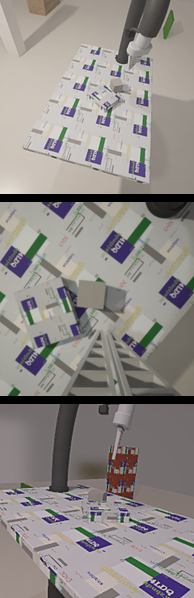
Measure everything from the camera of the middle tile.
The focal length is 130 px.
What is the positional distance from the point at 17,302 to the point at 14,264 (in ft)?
0.327

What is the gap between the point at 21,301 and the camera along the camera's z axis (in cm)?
27.4

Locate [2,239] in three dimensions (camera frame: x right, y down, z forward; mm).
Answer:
(-230, -145, 298)

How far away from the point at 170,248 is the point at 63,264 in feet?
0.826

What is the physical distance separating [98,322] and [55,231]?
0.787 feet

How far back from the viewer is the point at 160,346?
1088 millimetres

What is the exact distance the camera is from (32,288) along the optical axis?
27.4cm

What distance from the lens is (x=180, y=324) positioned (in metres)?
1.084

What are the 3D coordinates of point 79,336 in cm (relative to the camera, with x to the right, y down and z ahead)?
(-4.4, 9.2, 31.3)

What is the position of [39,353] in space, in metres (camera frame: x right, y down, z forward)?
(-0.145, 0.137, 0.312)

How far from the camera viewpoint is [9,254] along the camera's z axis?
30.0 cm

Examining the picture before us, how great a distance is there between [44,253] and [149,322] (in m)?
0.299

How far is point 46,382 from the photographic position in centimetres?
31.6

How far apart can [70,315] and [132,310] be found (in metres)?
0.148

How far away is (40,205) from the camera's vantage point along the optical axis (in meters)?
0.297

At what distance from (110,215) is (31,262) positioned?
0.218m

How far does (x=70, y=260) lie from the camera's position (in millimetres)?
304

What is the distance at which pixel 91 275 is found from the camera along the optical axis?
30.7 centimetres
